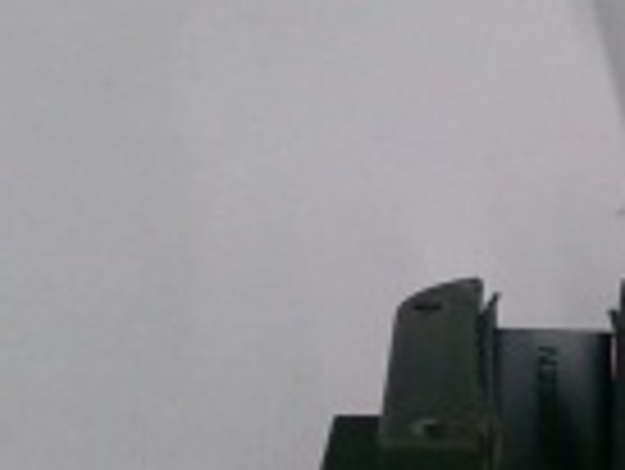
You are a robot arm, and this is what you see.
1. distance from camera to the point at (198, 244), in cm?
The z-distance from the camera to the point at (198, 244) is 17.8 centimetres.
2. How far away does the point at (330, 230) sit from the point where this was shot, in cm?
The distance from the camera to the point at (330, 230) is 17.5 centimetres.
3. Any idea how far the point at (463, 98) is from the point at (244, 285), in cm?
Measured in 3D, the distance from the point at (463, 98) to the point at (244, 285) is 5.2 centimetres.
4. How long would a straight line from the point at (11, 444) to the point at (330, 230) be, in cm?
A straight line from the point at (11, 444) to the point at (330, 230) would be 6.4 centimetres long.
